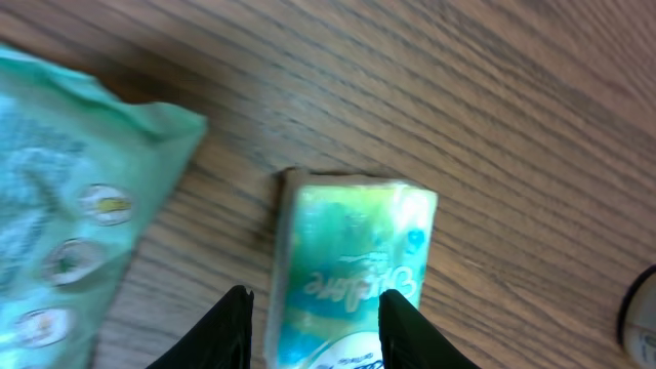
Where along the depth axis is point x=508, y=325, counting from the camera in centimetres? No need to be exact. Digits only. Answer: 18
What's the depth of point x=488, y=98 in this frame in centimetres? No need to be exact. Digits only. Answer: 15
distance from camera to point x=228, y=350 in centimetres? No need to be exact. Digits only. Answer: 6
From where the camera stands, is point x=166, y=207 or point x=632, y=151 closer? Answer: point x=166, y=207
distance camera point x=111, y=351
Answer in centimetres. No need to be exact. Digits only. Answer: 11
